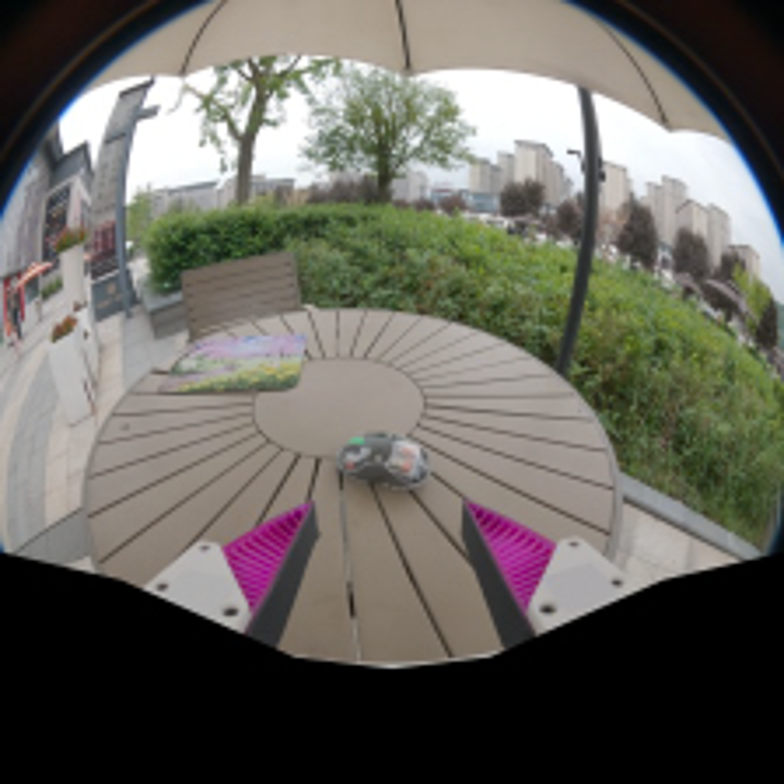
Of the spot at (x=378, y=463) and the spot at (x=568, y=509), the spot at (x=568, y=509) is lower.
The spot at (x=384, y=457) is 3 cm above the work surface.
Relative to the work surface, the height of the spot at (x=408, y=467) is 3 cm.
